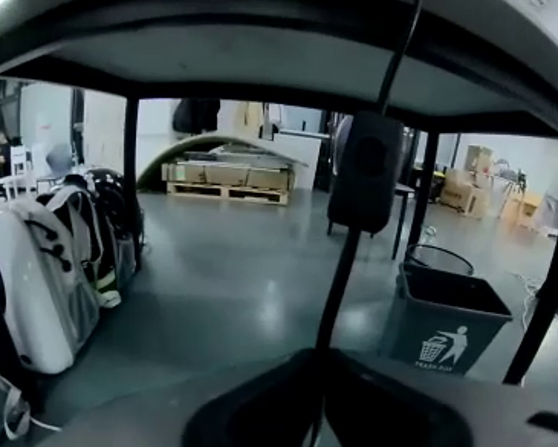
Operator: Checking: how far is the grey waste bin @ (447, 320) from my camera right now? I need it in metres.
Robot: 0.39
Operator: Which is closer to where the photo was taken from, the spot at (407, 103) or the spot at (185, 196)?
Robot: spot at (407, 103)
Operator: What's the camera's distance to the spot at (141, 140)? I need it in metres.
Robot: 2.74
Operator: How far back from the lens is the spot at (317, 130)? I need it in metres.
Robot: 3.37
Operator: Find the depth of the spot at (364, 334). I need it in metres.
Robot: 0.69
